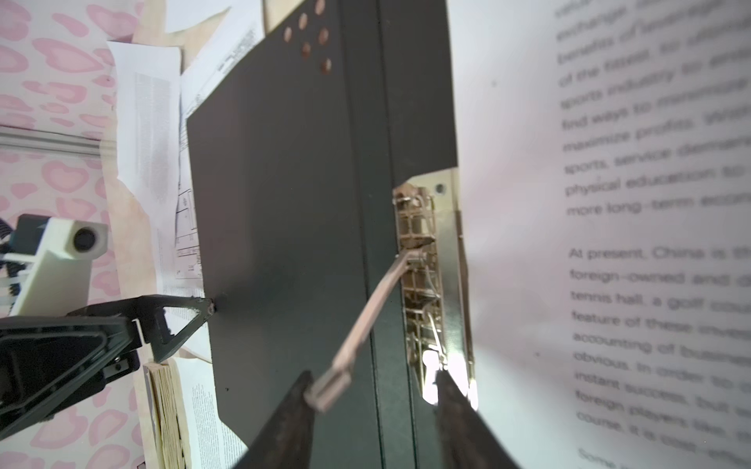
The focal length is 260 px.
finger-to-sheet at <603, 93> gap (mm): 114
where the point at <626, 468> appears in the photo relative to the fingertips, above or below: below
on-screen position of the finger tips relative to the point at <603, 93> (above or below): below
